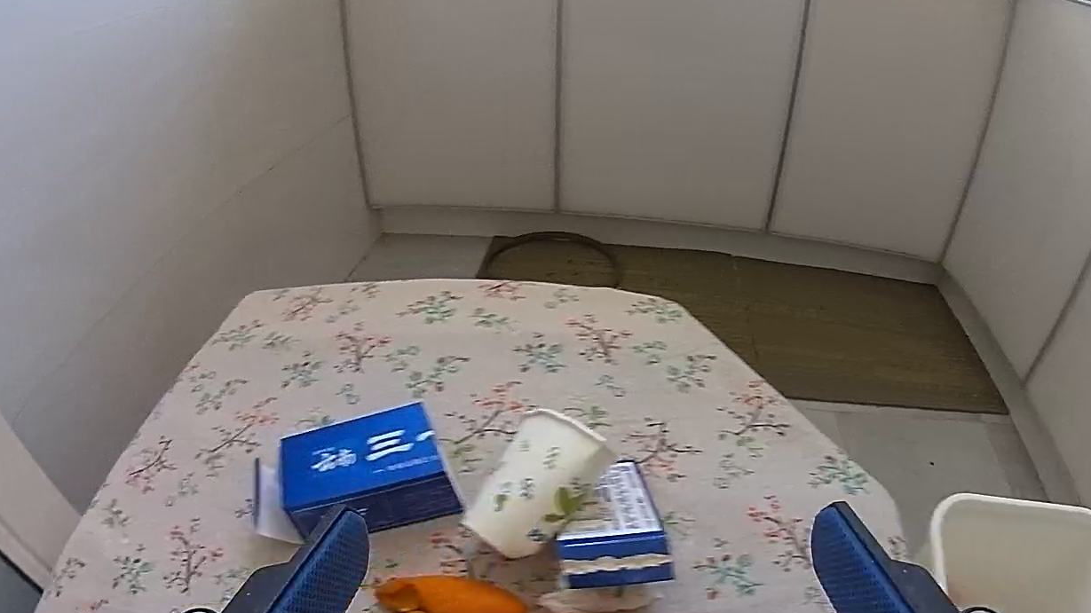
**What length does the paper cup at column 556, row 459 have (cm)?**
~8.1 centimetres

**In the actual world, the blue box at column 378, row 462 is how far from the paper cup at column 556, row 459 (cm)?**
~11.0 centimetres

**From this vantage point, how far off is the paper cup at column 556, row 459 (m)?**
~0.290 metres

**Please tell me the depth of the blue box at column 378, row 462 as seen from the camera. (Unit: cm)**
~30.6 centimetres

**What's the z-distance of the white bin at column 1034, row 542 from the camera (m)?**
~0.337 metres

